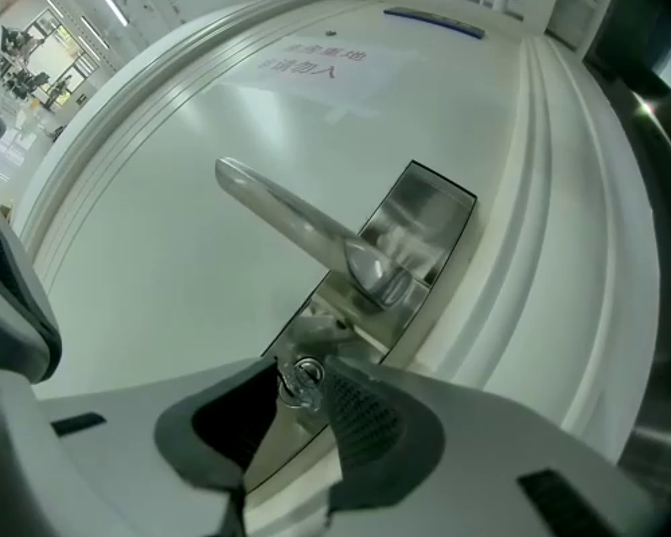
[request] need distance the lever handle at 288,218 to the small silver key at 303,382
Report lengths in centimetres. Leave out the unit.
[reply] 10.6
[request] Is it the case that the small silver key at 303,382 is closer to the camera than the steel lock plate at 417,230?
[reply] Yes
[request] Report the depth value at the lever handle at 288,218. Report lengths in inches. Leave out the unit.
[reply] 4.1
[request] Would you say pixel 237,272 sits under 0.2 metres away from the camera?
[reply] Yes
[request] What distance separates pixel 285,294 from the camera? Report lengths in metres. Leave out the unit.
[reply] 0.154
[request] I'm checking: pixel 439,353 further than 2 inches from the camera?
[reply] Yes
